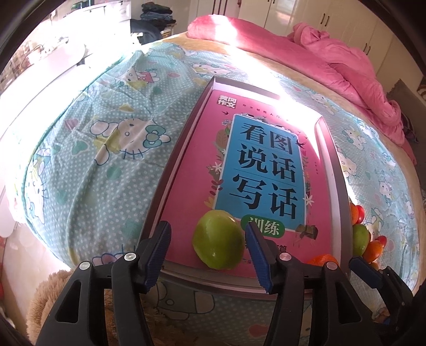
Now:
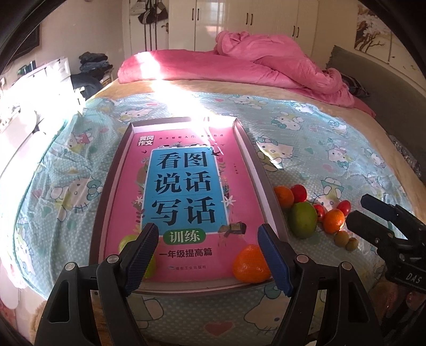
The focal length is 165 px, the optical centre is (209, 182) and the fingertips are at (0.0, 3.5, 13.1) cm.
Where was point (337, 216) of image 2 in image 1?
[378, 248]
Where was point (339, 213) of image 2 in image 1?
[380, 246]
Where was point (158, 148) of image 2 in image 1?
[241, 115]
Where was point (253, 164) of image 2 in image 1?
[332, 170]
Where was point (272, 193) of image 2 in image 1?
[347, 206]
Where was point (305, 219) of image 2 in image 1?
[360, 242]
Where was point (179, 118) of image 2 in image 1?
[265, 91]
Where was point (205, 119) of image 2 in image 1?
[291, 103]
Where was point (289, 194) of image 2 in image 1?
[356, 213]
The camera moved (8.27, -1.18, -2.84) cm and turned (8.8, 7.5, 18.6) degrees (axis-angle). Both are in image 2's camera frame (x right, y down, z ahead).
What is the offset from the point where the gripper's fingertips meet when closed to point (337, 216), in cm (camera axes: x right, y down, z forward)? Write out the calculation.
Match in image 1: (378, 248)
Lens distortion: too large to triangulate
Depth ≈ 19.3 cm
Right of the camera ≈ 19.7 cm
Down from the camera ≈ 5.3 cm
Offset = (right, down, depth) - fingertips = (19.7, 5.3, 19.3) - (0.0, 3.5, 13.1) = (19.7, 1.8, 6.2) cm
If I closed now, would that point be between the fingertips? no
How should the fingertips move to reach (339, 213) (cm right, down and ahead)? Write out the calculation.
Match in image 1: (380, 246)
Lens distortion: too large to triangulate
Depth ≈ 19.6 cm
Right of the camera ≈ 20.5 cm
Down from the camera ≈ 4.8 cm
Offset = (right, down, depth) - fingertips = (20.5, 4.8, 19.6) - (0.0, 3.5, 13.1) = (20.5, 1.3, 6.5) cm
If I closed now, would that point be between the fingertips? no
